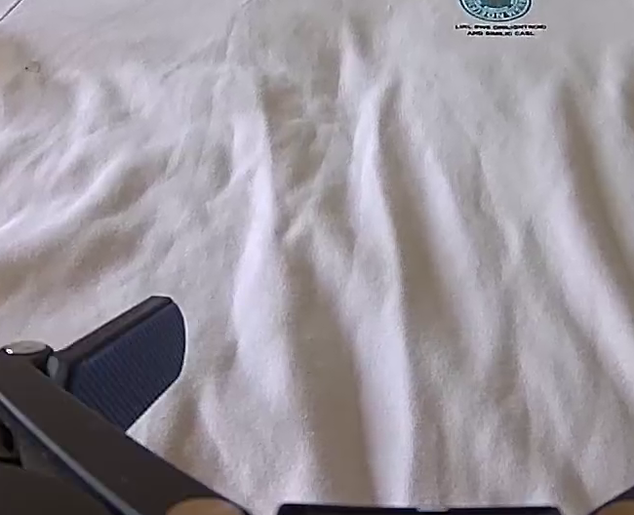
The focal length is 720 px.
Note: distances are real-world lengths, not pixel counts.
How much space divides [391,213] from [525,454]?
0.125 metres

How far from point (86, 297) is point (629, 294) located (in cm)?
23.3

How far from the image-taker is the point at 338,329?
0.291 m

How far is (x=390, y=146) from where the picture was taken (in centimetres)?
35.1

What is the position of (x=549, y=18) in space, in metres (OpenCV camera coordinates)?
(0.141, -0.144, 0.408)

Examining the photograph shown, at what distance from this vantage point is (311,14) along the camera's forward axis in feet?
1.368

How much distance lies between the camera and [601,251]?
30.3 centimetres

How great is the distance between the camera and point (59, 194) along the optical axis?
344 mm

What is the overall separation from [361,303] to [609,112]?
178 millimetres

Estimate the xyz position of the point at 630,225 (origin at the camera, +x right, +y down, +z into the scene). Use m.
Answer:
(0.144, -0.012, 0.313)

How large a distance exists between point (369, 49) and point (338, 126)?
0.065 metres

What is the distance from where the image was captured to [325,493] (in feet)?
0.810

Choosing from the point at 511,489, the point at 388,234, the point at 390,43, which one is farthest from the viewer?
the point at 390,43

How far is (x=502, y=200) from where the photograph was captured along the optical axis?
1.070 feet

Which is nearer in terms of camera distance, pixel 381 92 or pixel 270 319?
pixel 270 319

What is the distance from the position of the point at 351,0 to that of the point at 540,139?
0.508 feet

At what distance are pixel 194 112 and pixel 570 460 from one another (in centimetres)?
25.0

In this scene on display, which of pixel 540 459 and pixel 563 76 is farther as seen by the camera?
pixel 563 76

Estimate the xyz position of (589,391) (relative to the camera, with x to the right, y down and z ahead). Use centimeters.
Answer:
(10.4, 5.5, 26.7)

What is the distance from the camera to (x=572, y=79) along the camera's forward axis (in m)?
0.376

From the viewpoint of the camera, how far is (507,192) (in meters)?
0.329

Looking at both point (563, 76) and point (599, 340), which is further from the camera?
point (563, 76)

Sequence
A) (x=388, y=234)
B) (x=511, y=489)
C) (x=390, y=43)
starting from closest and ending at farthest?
(x=511, y=489)
(x=388, y=234)
(x=390, y=43)
